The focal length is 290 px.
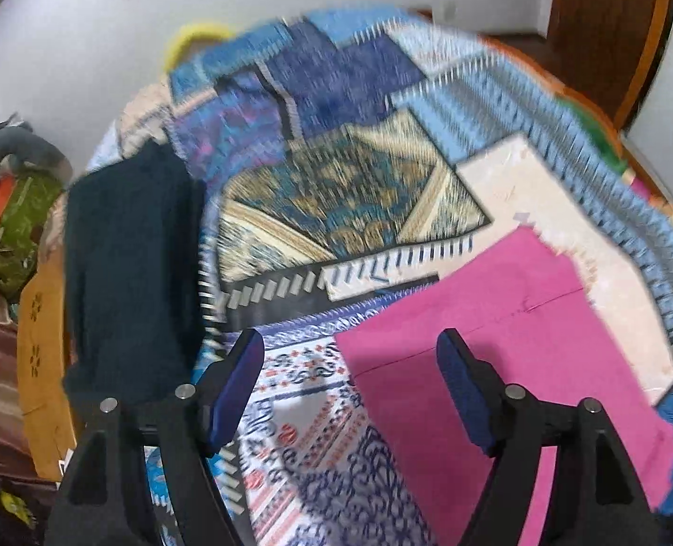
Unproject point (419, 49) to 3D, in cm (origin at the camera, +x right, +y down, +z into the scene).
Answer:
(11.7, -32.3, 31.4)

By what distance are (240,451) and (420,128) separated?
357 millimetres

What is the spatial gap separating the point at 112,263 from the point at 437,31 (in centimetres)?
53.8

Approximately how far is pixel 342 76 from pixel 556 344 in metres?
0.421

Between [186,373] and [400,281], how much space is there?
0.571 feet

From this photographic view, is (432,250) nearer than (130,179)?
Yes

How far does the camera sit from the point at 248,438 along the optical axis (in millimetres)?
168

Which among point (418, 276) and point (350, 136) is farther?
point (350, 136)

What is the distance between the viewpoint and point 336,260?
0.225 meters

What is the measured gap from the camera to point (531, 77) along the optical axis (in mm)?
248

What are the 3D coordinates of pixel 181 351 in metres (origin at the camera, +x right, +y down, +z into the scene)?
(-0.113, 0.058, 0.185)

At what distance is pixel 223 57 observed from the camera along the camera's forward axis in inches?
16.20

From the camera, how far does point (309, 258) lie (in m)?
0.223

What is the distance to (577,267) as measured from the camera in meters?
0.176

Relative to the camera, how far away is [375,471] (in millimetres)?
143

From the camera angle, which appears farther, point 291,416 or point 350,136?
point 350,136

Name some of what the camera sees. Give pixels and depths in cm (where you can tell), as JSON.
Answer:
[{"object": "wooden door", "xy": [604, 26]}, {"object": "pants", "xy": [513, 332], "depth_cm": 15.3}, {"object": "dark garment", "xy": [128, 262], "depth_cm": 22.0}]

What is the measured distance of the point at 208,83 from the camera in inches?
15.65
